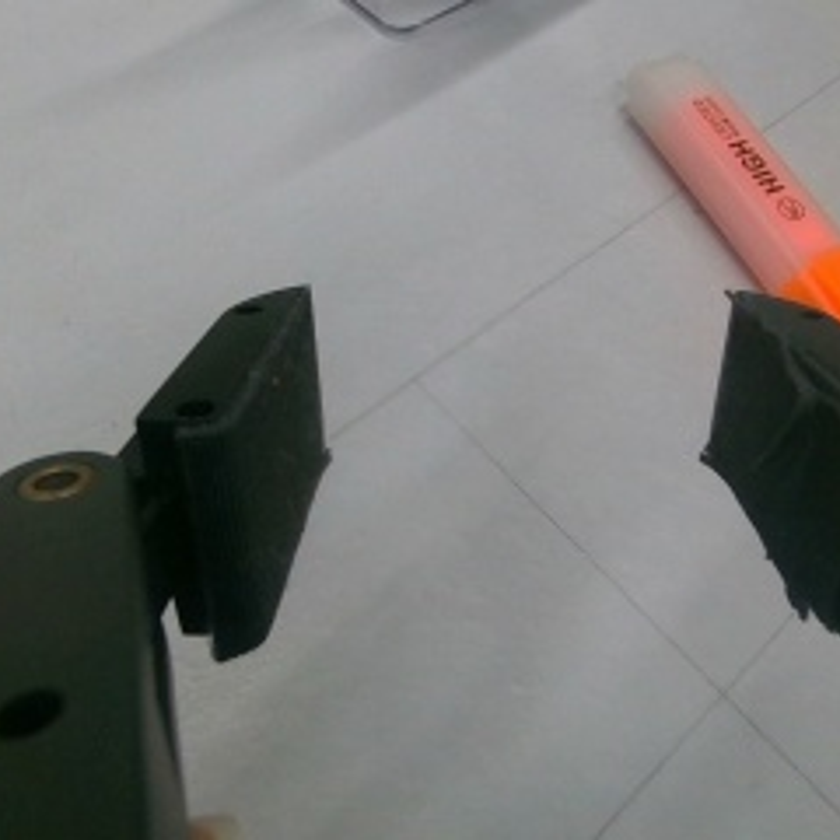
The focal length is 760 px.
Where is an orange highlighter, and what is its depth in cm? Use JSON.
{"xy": [810, 271], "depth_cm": 18.3}
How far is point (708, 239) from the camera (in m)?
0.203
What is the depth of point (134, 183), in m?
0.198
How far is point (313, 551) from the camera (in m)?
0.153
